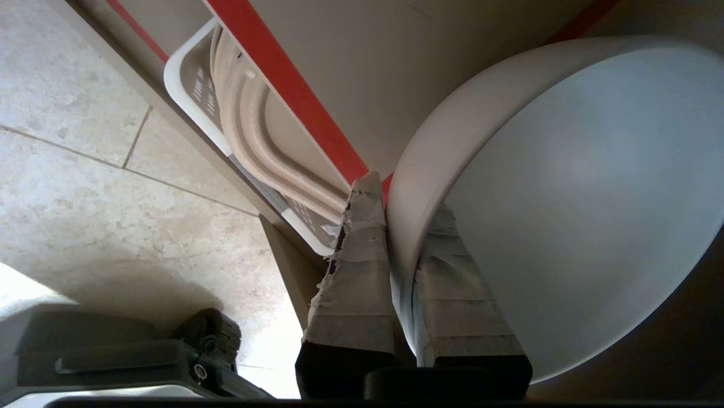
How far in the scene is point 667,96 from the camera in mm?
125

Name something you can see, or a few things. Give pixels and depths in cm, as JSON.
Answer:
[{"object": "dish", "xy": [565, 187], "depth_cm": 17.3}]

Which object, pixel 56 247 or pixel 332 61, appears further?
pixel 56 247

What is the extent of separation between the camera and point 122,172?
1.811ft

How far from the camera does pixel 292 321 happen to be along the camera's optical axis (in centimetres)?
80.6

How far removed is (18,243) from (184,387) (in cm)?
33.7

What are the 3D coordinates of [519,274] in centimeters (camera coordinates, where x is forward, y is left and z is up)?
(18.4, -7.9, -3.3)

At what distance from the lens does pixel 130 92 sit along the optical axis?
513 millimetres

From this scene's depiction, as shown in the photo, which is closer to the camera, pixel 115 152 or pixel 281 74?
pixel 281 74

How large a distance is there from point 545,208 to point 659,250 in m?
0.05

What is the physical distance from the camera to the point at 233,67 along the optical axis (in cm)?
20.8

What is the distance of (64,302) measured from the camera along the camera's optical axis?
0.59 metres

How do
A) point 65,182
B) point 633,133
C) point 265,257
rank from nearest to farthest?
1. point 633,133
2. point 65,182
3. point 265,257

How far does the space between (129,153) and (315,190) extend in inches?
17.23

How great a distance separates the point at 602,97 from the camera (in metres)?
0.14

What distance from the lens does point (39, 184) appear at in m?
0.52

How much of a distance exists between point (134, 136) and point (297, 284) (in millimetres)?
341

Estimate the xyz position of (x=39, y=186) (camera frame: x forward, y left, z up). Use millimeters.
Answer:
(517, 453, 31)
